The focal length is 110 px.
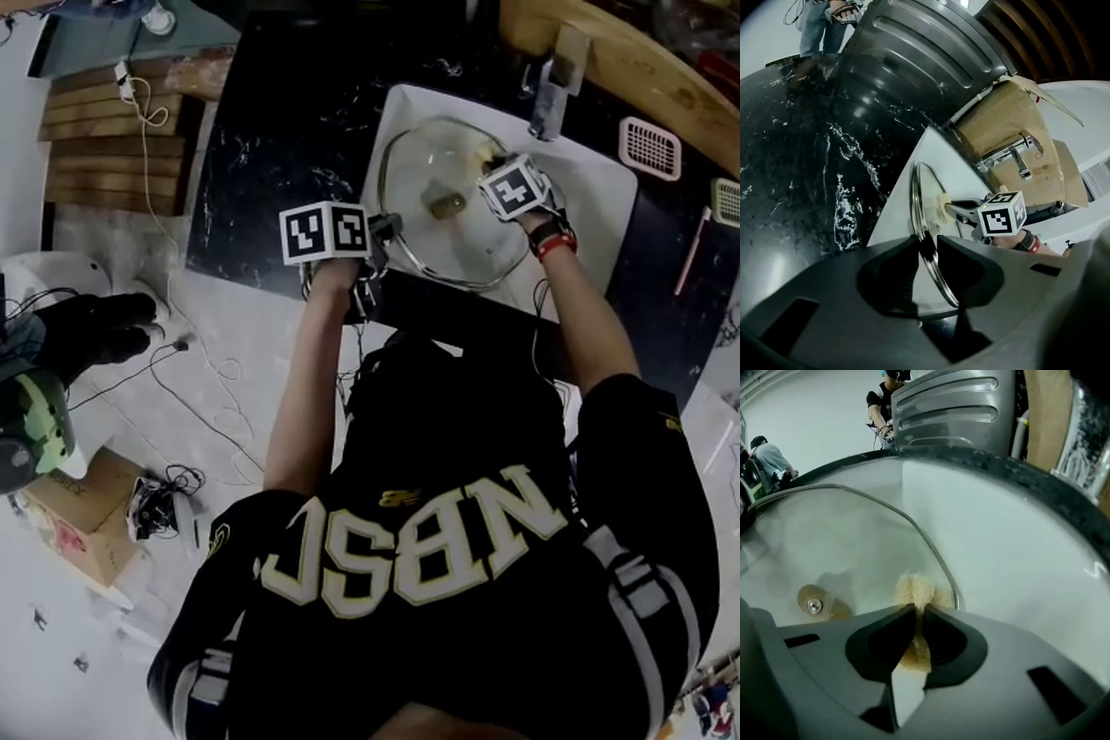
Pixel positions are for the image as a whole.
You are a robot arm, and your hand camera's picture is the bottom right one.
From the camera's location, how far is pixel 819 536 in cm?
12.3

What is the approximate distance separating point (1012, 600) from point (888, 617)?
100 mm

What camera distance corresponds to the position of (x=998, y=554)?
0.08m

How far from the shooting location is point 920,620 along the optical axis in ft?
0.33

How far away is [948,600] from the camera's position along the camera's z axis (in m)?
0.11

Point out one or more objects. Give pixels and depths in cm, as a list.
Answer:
- tan sponge [915, 590]: 11.4 cm

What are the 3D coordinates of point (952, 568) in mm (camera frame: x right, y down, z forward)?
(33, 17, 132)

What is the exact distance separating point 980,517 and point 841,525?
0.18m

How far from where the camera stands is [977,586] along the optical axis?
0.11 meters

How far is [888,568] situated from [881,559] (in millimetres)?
17

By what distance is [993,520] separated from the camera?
7.5 centimetres

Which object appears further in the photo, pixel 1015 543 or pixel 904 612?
pixel 904 612

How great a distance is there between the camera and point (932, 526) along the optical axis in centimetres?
13.9

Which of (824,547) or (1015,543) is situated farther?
(824,547)

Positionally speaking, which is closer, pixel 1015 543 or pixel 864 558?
pixel 1015 543

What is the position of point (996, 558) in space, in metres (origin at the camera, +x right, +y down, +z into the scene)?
(0.058, 0.003, 0.083)

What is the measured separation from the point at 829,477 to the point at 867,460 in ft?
0.21

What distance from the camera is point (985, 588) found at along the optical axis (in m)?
0.10
